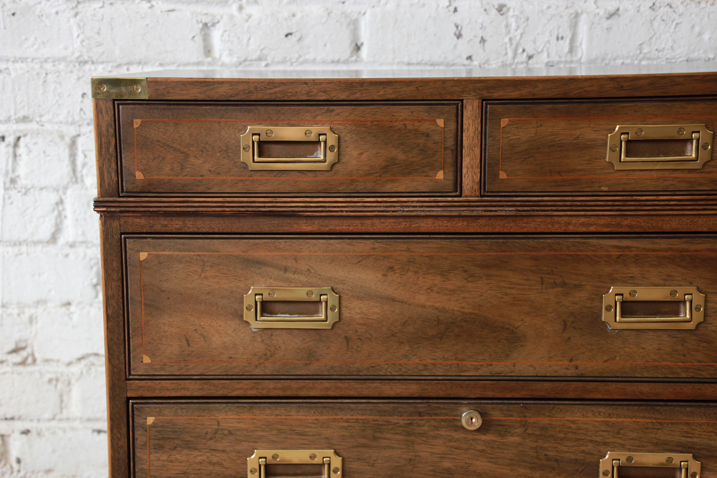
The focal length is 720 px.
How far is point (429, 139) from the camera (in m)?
0.70
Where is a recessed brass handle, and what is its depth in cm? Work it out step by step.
Pixel: (652, 303)
Edges: (602, 308), (704, 307)
Span in pixels = √((704 − 602)² + (308 − 307)²) = 102 px
Actual span ≈ 10.0 cm
Distance from the camera = focal length × actual span / span in pixels = 720 × 10.0 / 102 = 70.6 cm
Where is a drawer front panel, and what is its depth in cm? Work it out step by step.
Pixel: (359, 151)
Edges: (121, 148), (457, 148)
Span in pixels = 457 − 121 = 336 px
Actual span ≈ 32.5 cm
Distance from the camera = focal length × actual span / span in pixels = 720 × 32.5 / 336 = 69.6 cm
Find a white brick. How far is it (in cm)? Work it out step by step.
Pixel: (288, 35)
Edges: (218, 35), (357, 32)
Span in pixels = √((357 − 218)² + (35 − 32)²) = 139 px
Actual span ≈ 19.9 cm
Distance from the camera = focal length × actual span / span in pixels = 720 × 19.9 / 139 = 103.1 cm
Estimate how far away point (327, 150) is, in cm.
69.5
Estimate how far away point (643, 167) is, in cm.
69.3
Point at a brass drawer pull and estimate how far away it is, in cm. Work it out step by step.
Pixel: (661, 133)
Edges: (607, 147), (711, 145)
Span in pixels = √((711 − 607)² + (147 − 145)²) = 104 px
Actual span ≈ 9.9 cm
Distance from the camera = focal length × actual span / span in pixels = 720 × 9.9 / 104 = 68.5 cm
